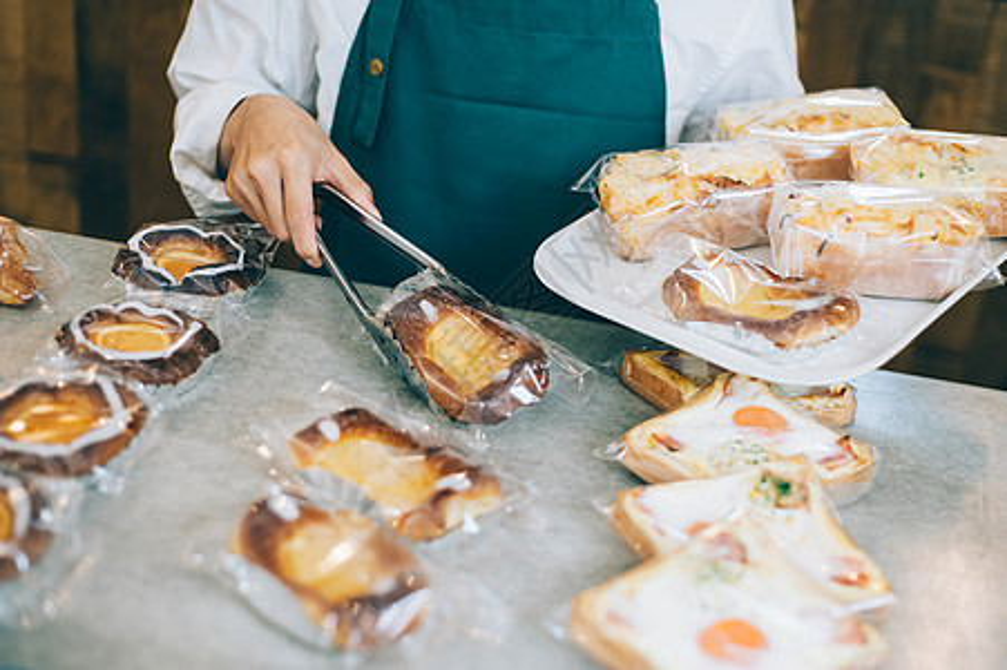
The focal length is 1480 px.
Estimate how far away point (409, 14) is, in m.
1.146
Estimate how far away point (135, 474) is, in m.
0.820
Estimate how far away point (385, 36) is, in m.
1.140
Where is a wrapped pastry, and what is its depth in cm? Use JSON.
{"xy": [876, 240], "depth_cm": 96.4}
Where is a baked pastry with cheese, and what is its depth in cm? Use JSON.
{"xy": [766, 508], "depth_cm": 81.5}
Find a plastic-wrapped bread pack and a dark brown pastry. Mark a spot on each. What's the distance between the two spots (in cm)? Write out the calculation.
Plastic-wrapped bread pack: at (342, 577), depth ≈ 74.6 cm
Dark brown pastry: at (398, 472), depth ≈ 82.8 cm
Gap across the image ≈ 5.1 cm
Depth gap = 82.8 - 74.6 = 8.2 cm
Total distance = √(gap across the image² + depth gap²) = √(5.1² + 8.2²) = 9.7 cm
